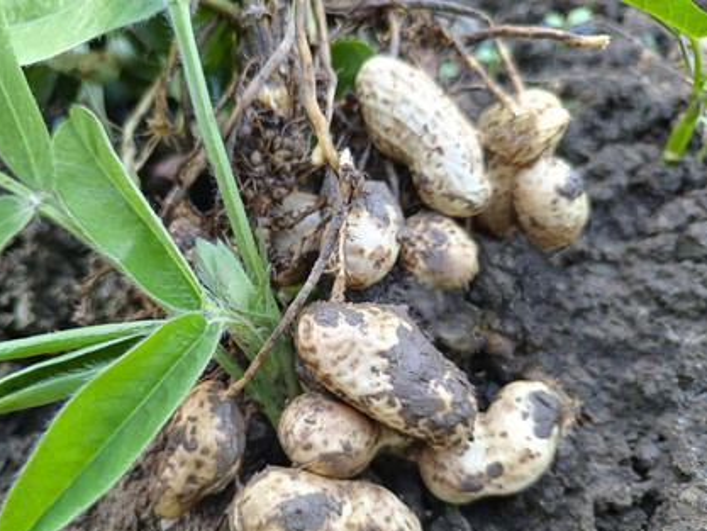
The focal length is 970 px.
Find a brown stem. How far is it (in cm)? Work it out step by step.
Pixel: (539, 34)
Opposite edges: (467, 36), (609, 41)
Span in the image = sqrt((609 - 467)**2 + (41 - 36)**2) = 142 px
Real span ~ 3.0 cm
Distance = focal length * real span / span in the image = 970 * 3.0 / 142 = 20.5 cm
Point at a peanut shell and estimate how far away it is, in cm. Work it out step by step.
Pixel: (387, 370)
Opposite edges: (302, 313), (470, 426)
Span in the image = sqrt((470 - 302)**2 + (426 - 313)**2) = 202 px
Real span ~ 3.7 cm
Distance = focal length * real span / span in the image = 970 * 3.7 / 202 = 17.8 cm
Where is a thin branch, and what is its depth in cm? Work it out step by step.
Pixel: (302, 292)
Opposite edges: (238, 392), (345, 201)
Span in the image = sqrt((345 - 238)**2 + (392 - 201)**2) = 219 px
Real span ~ 4.1 cm
Distance = focal length * real span / span in the image = 970 * 4.1 / 219 = 18.2 cm
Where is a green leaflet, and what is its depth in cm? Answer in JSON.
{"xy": [38, 345], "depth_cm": 15.6}
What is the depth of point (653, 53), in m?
0.26
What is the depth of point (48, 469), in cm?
13.9
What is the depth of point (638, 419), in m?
0.20
